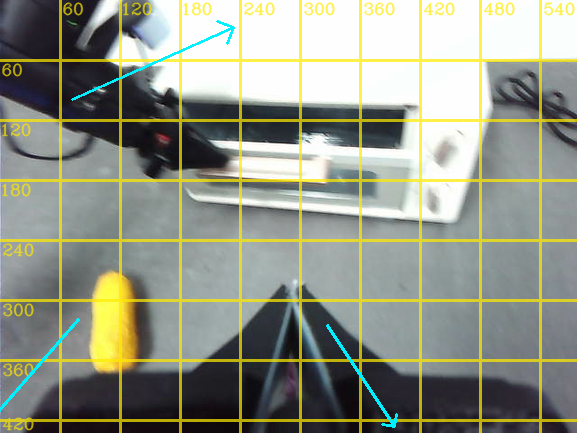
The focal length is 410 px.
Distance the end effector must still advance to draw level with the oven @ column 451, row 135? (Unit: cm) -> 30.5
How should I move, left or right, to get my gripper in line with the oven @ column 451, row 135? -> right
